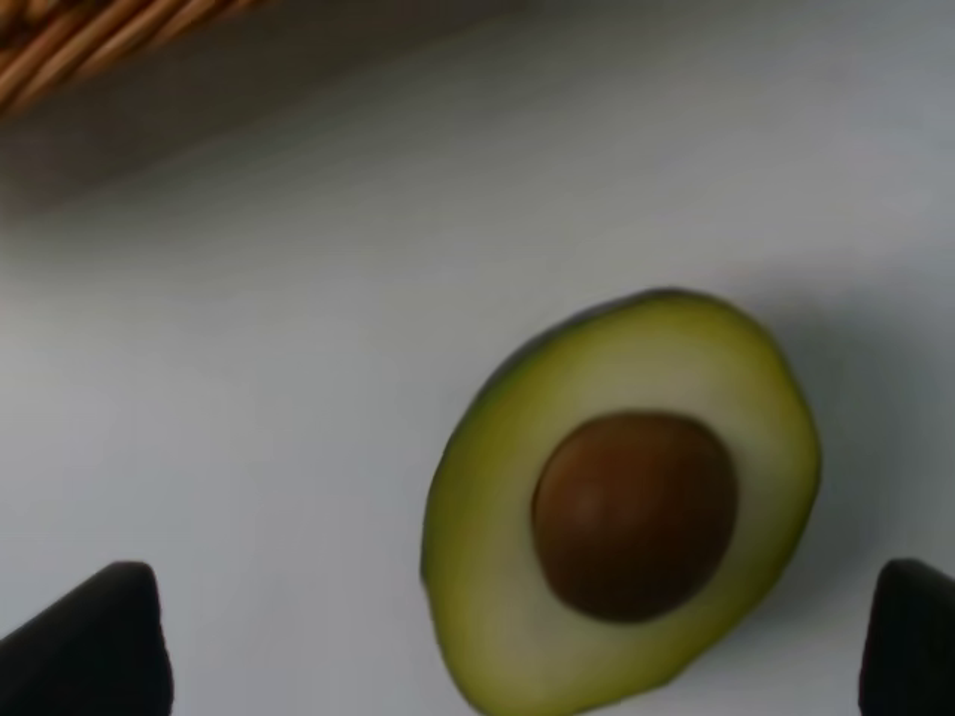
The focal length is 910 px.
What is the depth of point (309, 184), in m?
0.206
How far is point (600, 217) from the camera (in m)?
0.202
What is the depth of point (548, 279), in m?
0.205
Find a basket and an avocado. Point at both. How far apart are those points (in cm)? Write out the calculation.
Basket: at (54, 41), depth ≈ 15.3 cm
Avocado: at (624, 485), depth ≈ 15.7 cm
Difference in the image plane ≈ 12.2 cm
Depth difference = 15.7 - 15.3 = 0.4 cm
Straight-line distance = sqrt(difference in the image plane^2 + depth difference^2) = sqrt(12.2^2 + 0.4^2) = 12.2 cm
